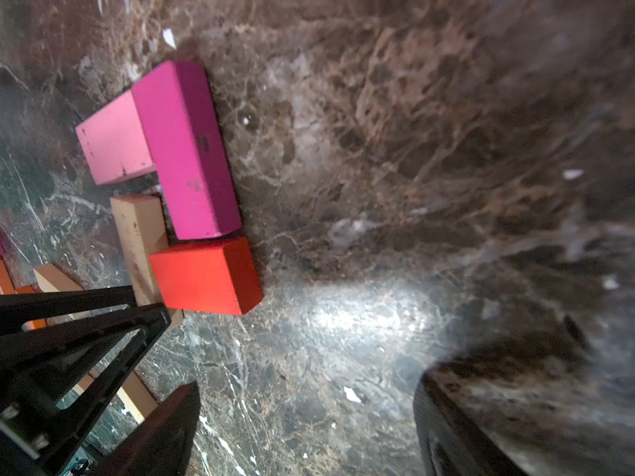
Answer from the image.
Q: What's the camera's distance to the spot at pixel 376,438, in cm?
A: 11.6
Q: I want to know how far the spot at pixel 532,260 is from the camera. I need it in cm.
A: 7.1
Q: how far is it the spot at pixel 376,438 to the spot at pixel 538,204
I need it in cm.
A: 10.5
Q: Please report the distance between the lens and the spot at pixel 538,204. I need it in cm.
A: 6.8
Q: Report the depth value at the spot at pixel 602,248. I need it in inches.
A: 2.5
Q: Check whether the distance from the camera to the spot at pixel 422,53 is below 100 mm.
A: Yep
